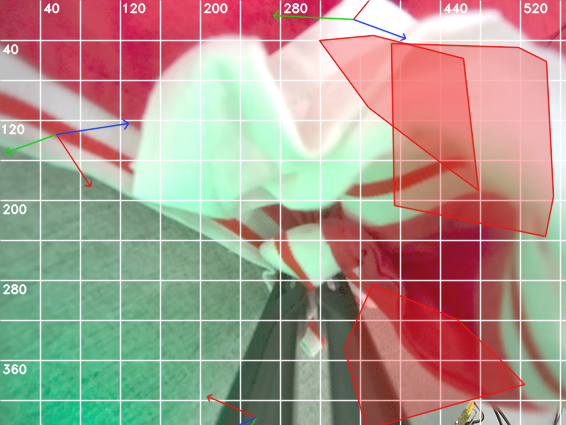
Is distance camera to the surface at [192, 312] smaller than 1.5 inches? no
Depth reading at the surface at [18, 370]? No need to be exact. 3 inches
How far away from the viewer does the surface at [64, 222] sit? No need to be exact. 3 inches
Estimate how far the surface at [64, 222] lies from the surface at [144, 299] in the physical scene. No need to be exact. 1 inch
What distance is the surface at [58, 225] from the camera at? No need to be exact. 3 inches
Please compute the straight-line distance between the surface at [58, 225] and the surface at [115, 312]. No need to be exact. 1 inch
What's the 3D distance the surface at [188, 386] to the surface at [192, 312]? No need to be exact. 1 inch
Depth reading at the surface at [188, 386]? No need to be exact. 4 inches
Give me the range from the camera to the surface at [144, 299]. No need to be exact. 3 inches
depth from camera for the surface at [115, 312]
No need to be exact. 3 inches
